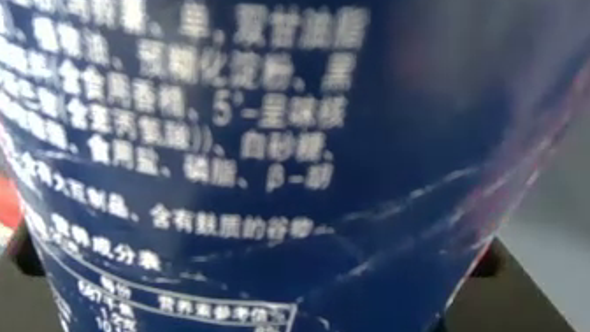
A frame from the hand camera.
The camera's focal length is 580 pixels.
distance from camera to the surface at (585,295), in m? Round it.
0.39 meters
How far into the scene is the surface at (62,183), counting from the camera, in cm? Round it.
5 centimeters
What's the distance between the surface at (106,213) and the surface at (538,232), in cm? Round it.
40 centimeters
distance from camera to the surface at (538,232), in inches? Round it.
16 inches
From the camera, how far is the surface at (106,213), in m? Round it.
0.05 meters
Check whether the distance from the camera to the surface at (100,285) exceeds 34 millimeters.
yes
